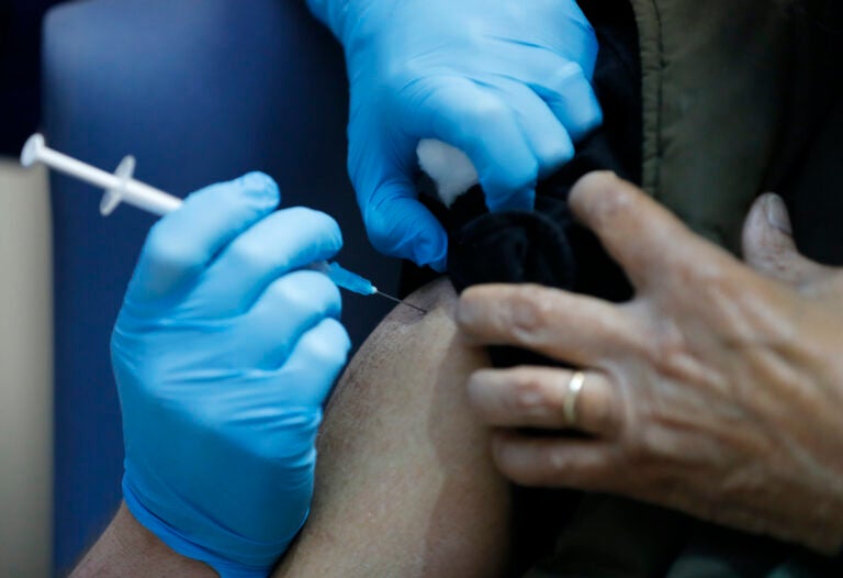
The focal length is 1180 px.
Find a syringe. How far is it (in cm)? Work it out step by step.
Position in the image: (159, 203)
Edges: (24, 147), (423, 309)
Apparent span = sqrt((423 - 24)**2 + (309 - 147)**2) = 431 px
Physical span ~ 15.1 cm
Depth = focal length * physical span / apparent span = 1180 * 15.1 / 431 = 41.3 cm
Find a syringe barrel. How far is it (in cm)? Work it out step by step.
Position in the image: (149, 198)
Edges: (123, 189), (178, 207)
Apparent span = sqrt((178 - 123)**2 + (207 - 189)**2) = 58 px
Physical span ~ 2.1 cm
Depth = focal length * physical span / apparent span = 1180 * 2.1 / 58 = 42.7 cm
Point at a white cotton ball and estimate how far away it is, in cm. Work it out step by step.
Position in the image: (447, 168)
Edges: (423, 140), (464, 191)
Apparent span = sqrt((464 - 423)**2 + (191 - 140)**2) = 65 px
Physical span ~ 2.5 cm
Depth = focal length * physical span / apparent span = 1180 * 2.5 / 65 = 45.4 cm
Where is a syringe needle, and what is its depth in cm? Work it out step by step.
Position in the image: (400, 301)
Edges: (377, 292), (426, 312)
Apparent span = sqrt((426 - 377)**2 + (312 - 292)**2) = 53 px
Physical span ~ 2.0 cm
Depth = focal length * physical span / apparent span = 1180 * 2.0 / 53 = 44.5 cm
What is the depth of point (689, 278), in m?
0.353
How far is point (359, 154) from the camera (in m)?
0.483
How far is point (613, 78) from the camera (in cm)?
42.4
